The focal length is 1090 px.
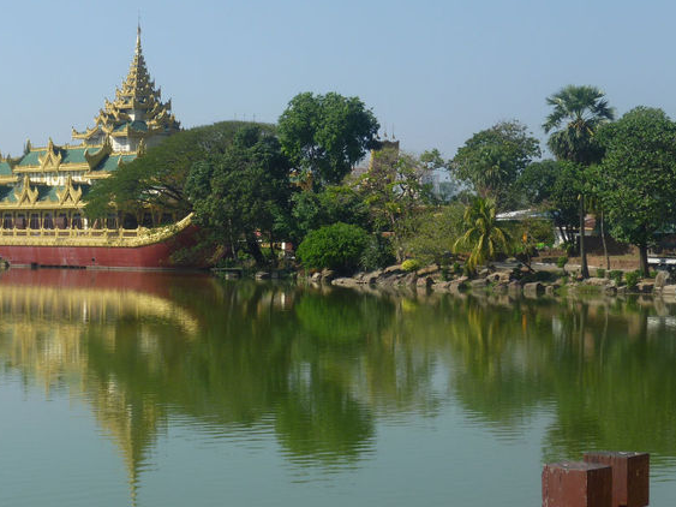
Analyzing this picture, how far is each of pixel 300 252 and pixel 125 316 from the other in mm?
16154

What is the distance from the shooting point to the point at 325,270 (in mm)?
43024

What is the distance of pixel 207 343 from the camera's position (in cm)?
2151

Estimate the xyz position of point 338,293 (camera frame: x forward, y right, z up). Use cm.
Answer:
(3665, -1, -134)

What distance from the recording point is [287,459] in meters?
11.4

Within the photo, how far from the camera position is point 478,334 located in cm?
2385

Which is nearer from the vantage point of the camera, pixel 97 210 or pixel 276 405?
pixel 276 405

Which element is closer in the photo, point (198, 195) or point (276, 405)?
point (276, 405)

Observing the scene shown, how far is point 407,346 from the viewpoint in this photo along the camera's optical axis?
835 inches

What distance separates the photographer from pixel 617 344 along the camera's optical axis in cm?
2196

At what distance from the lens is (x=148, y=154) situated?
49305 mm

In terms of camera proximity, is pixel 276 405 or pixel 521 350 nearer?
pixel 276 405

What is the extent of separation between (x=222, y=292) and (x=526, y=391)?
21.7 meters

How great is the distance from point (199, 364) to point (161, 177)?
1255 inches

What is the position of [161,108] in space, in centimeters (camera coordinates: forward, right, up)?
(5898, -964, 790)

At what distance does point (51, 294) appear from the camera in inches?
1411

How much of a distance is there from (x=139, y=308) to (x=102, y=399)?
15.6 meters

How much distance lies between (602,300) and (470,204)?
25.7 ft

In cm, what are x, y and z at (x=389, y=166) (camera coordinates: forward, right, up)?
(4455, 209, 355)

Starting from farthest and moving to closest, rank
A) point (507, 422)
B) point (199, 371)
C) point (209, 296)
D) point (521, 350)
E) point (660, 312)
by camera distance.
point (209, 296), point (660, 312), point (521, 350), point (199, 371), point (507, 422)

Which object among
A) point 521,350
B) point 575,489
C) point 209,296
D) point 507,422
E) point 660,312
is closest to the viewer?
point 575,489

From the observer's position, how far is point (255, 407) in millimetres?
14364

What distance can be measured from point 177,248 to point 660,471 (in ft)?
130
